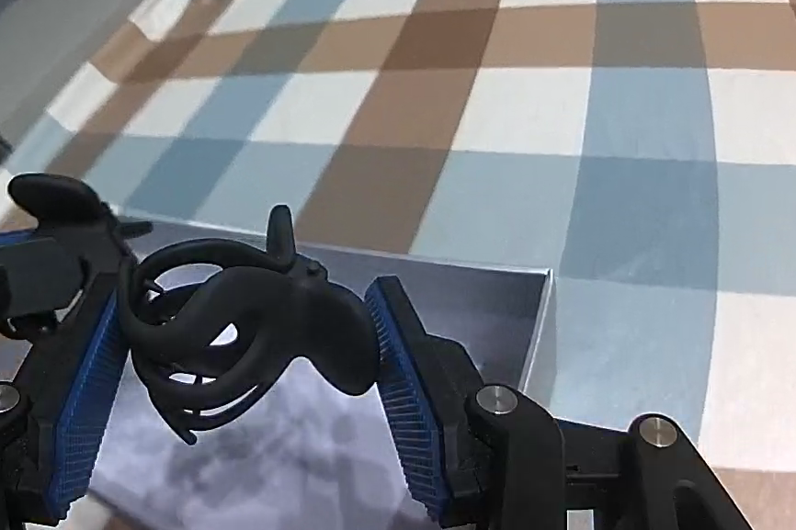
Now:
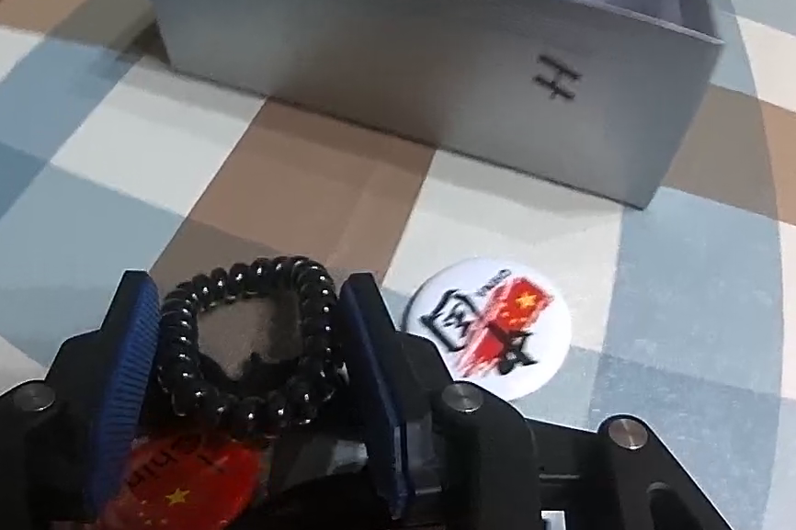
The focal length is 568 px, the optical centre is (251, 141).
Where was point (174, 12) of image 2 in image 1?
hidden
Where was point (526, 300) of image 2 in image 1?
out of view
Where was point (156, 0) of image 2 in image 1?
hidden
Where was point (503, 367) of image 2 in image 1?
out of view
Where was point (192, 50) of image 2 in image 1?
hidden
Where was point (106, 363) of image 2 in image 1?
on the gripper
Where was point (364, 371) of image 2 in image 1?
on the gripper
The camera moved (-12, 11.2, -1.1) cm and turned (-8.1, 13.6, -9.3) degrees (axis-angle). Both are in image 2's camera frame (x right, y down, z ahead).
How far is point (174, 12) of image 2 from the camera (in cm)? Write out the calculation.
In image 1: hidden, so can't triangulate
Estimated depth ~ 19.7 cm
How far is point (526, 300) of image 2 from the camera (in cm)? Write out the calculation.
In image 1: out of view, so can't triangulate
Estimated depth ~ 12.7 cm
